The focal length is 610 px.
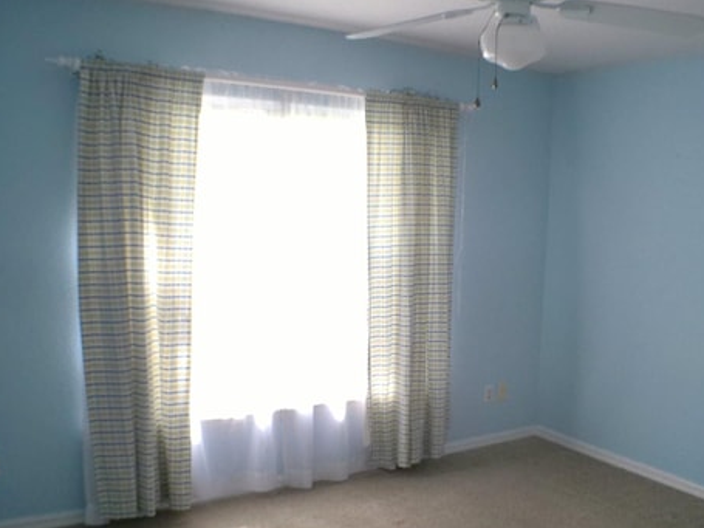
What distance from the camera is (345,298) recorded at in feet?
11.3

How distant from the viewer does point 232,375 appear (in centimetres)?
317

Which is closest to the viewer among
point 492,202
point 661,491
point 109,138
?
point 109,138

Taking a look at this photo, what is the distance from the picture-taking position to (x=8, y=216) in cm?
277

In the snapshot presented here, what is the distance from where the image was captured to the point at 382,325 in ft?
11.4

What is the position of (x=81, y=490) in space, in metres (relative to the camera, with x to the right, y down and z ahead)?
(-1.28, 1.08, 2.93)

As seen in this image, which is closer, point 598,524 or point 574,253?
point 598,524

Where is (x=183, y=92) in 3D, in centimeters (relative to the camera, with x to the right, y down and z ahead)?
(-78, -79, 292)

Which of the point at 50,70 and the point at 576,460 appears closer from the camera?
the point at 50,70

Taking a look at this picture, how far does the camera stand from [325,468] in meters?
3.44

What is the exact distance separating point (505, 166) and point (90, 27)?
248 cm

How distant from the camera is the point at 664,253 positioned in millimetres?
3499

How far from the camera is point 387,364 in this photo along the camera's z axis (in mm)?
3504

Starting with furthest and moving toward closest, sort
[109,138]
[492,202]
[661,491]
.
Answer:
[492,202]
[661,491]
[109,138]

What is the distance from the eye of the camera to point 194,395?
3.09 metres

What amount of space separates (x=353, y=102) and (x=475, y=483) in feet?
7.35

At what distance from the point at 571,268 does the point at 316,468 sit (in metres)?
2.12

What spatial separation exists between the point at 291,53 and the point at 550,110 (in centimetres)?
190

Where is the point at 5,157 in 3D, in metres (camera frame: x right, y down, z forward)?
(-1.50, -0.46, 2.76)

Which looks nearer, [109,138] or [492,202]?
[109,138]

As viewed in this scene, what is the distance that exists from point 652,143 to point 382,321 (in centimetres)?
189

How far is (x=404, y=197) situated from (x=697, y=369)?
1.90 meters

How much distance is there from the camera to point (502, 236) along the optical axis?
4025 mm
